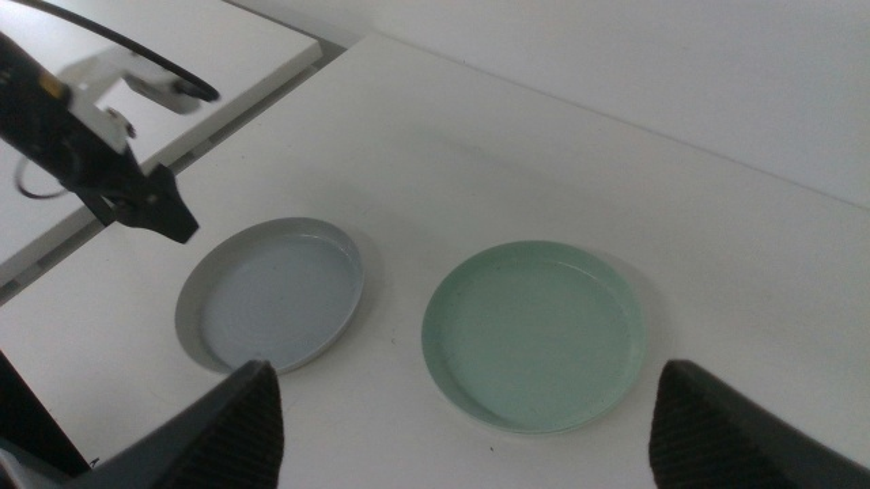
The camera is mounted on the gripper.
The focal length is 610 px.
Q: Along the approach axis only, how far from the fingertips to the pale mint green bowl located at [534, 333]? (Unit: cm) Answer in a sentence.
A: To be level with the pale mint green bowl located at [534, 333], the gripper must still advance 36.8cm.
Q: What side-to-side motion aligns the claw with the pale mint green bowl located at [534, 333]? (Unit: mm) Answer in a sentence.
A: The TCP must translate sideways to align with the pale mint green bowl located at [534, 333], by 77mm to the right.
